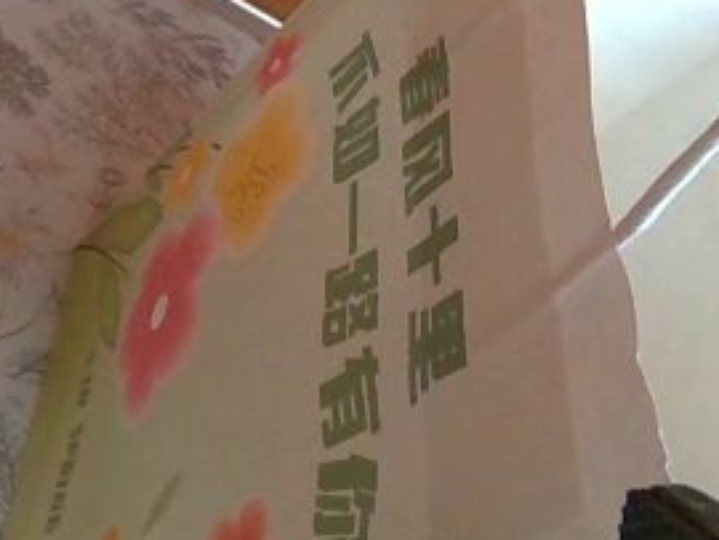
What's the distance between the spot at pixel (619, 357) and the spot at pixel (454, 485) (centimeters)? Answer in a sentence. Taking depth into account, the spot at pixel (619, 357) and the spot at pixel (454, 485) are 3.8 cm apart.
At what distance from the camera does the spot at pixel (235, 176) appear (centimeters)? Answer in a sentence. The estimated depth of the spot at pixel (235, 176) from the camera is 30.8 cm.
Determine whether the spot at pixel (62, 522) is positioned at a distance of less than 20 cm from the camera. Reply YES or NO. NO.
What's the distance to the spot at pixel (584, 429) from the camera position (centimeters)? Answer in a sentence. From where the picture was taken, the spot at pixel (584, 429) is about 16.3 cm away.
Report the depth value at the spot at pixel (105, 222). I need it in centimeters. Answer in a sentence. The range from the camera to the spot at pixel (105, 222) is 40.4 cm.
